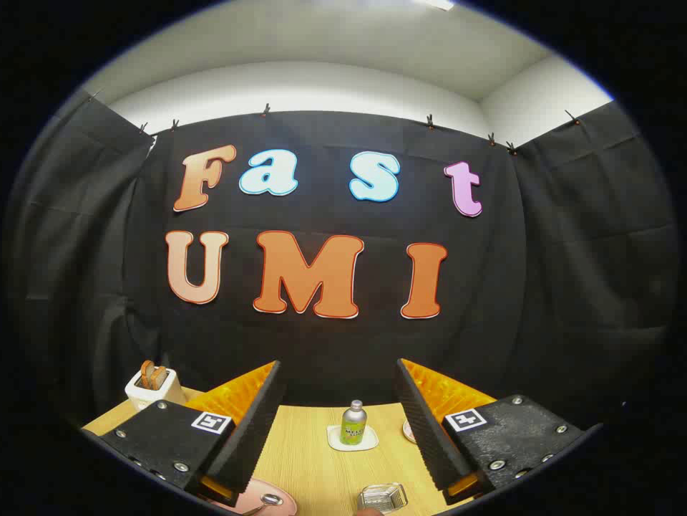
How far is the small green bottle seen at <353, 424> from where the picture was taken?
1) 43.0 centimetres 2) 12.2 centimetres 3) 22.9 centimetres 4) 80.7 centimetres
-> 1
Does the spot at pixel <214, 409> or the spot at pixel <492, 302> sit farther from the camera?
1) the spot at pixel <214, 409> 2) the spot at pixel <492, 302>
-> 2
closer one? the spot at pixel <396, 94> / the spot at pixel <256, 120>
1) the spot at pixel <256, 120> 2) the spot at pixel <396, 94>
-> 1
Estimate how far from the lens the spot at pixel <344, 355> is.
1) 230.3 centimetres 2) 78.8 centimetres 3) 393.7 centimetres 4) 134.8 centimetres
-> 2
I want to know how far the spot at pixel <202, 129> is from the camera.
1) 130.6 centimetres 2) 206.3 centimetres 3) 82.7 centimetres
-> 3
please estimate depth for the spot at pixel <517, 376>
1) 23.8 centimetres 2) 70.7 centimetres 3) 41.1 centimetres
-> 2
